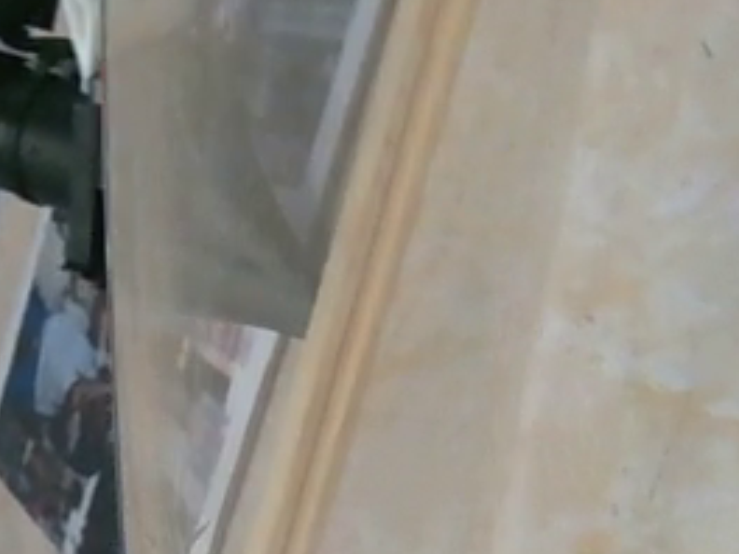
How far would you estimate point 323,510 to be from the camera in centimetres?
47.3

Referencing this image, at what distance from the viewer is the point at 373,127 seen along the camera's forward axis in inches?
19.14

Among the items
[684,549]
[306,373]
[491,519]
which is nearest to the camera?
[684,549]

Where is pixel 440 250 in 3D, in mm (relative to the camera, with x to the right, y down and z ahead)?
(24, -9, 456)

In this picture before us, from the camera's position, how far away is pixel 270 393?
49.3 cm

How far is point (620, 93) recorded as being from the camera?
1.326 ft

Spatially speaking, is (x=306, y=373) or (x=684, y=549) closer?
(x=684, y=549)

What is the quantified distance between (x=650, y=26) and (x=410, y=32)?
0.368ft

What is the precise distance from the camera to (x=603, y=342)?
1.268ft

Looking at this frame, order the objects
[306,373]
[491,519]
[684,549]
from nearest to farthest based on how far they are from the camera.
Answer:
[684,549], [491,519], [306,373]

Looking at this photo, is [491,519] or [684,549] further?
[491,519]

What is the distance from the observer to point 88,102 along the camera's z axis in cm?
46.8

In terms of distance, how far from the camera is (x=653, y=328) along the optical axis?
0.373 meters

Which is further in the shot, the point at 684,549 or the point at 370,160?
the point at 370,160

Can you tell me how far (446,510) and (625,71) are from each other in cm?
15.4

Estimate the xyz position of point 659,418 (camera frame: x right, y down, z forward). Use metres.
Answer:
(0.082, 0.042, 0.363)

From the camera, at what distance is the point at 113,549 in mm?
604

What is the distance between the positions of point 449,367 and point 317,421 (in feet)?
0.219

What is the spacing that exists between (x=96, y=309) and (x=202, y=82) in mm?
219

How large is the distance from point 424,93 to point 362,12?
53mm

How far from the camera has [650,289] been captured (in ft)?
1.235

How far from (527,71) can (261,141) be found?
11.9 centimetres

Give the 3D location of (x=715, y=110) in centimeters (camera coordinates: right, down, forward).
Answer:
(9.8, -4.7, 37.5)
